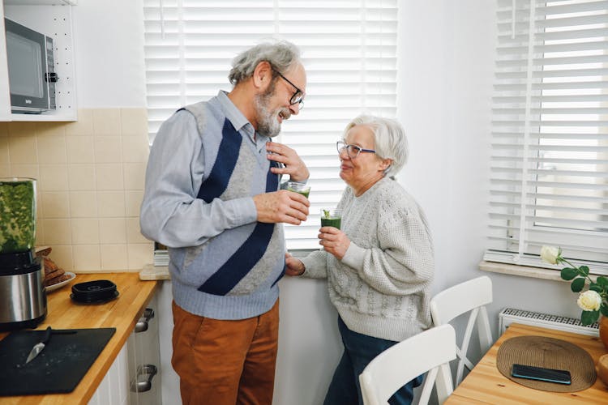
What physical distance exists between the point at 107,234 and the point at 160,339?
527 mm

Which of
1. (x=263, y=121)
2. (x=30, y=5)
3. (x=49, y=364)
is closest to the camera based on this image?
(x=49, y=364)

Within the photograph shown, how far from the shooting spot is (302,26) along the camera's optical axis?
2.36 m

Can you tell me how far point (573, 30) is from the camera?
86.8 inches

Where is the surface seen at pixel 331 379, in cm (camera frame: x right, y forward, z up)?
(13, 236, -80)

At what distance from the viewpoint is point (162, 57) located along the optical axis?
2293 mm

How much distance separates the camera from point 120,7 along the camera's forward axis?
2.22 meters

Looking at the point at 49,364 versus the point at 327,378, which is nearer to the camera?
the point at 49,364

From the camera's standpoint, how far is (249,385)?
1.97 metres

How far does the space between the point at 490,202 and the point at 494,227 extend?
117 mm

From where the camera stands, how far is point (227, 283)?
1.72 metres

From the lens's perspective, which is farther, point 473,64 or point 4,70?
point 473,64

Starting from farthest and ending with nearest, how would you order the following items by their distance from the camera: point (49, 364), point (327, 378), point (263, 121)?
1. point (327, 378)
2. point (263, 121)
3. point (49, 364)

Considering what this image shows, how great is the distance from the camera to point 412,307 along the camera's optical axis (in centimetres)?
195

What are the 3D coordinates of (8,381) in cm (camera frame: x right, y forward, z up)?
(-72, 127, -44)

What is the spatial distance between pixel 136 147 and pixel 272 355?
42.3 inches

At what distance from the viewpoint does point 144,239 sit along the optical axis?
2.31 m

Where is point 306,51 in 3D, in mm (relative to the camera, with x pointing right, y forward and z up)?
(9, 2373, 688)

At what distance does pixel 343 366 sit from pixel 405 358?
28.7 inches

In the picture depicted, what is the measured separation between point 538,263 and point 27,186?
2070 mm

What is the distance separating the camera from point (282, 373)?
246 cm

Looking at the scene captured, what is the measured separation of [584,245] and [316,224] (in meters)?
1.19

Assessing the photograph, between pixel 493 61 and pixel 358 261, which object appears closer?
pixel 358 261
